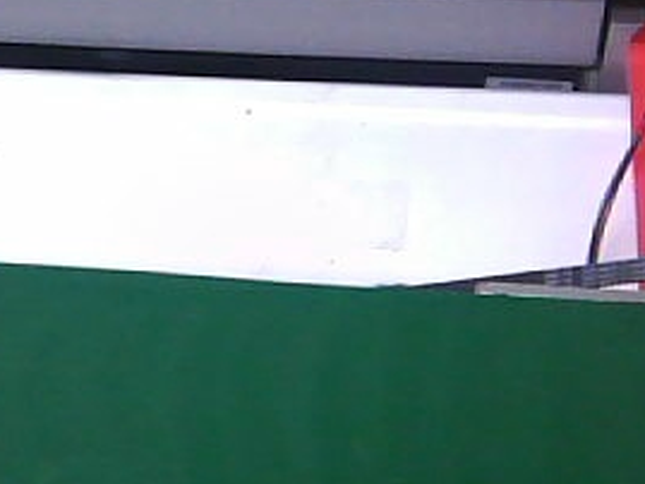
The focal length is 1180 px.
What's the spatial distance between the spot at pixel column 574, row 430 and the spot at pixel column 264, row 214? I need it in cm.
20.5
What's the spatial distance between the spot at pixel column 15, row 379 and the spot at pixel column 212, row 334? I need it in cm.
6.1
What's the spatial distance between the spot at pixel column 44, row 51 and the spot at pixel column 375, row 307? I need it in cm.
28.9
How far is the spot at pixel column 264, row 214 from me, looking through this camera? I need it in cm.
50.0
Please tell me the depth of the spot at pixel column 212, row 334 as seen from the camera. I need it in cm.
35.8
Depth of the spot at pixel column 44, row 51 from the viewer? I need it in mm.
581
